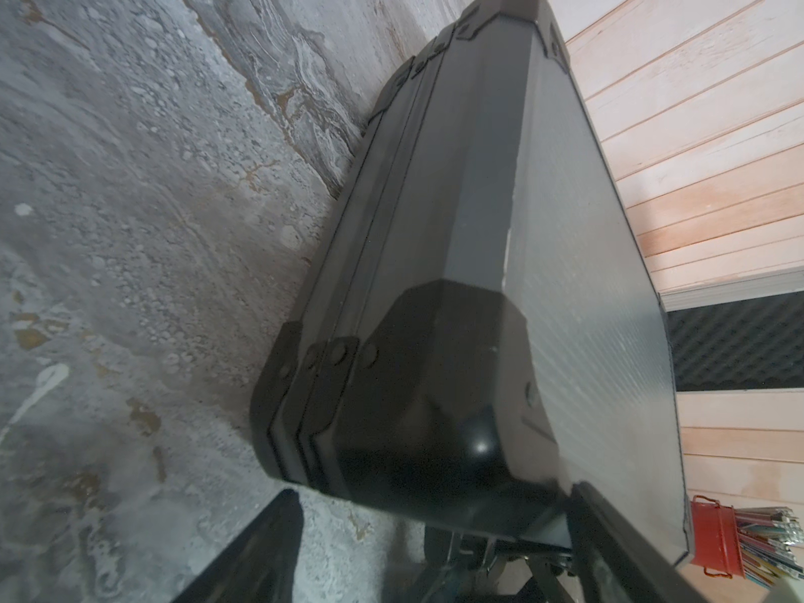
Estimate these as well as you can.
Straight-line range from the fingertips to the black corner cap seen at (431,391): 0.042 metres.
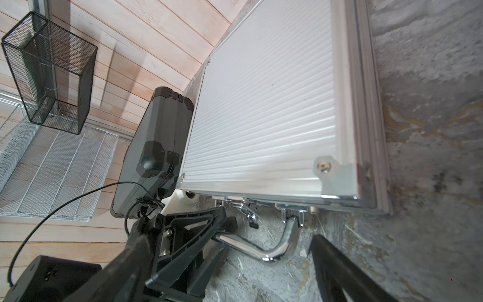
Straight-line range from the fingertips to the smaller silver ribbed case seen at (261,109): 0.095 metres.
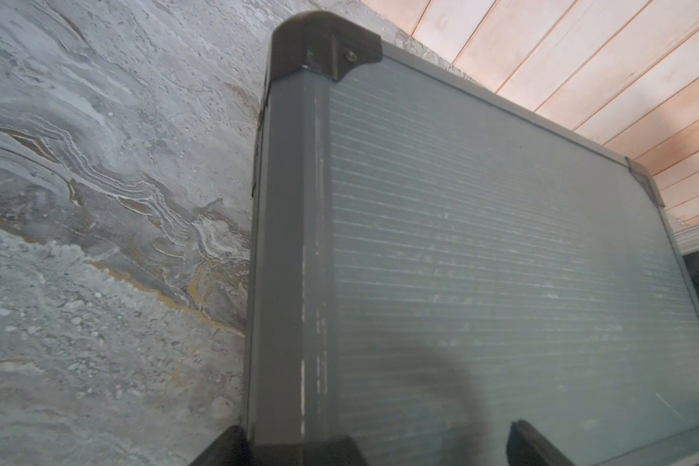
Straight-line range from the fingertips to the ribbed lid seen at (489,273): 0.073 metres.
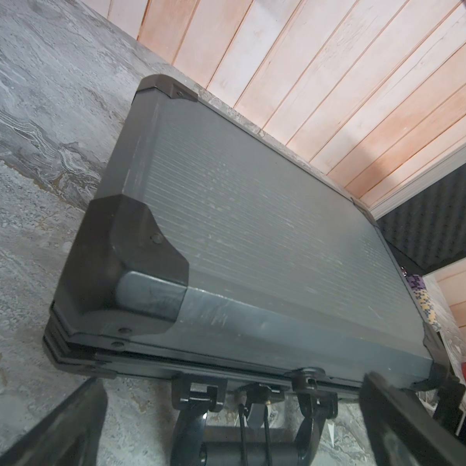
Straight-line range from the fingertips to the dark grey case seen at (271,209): 0.146 metres.
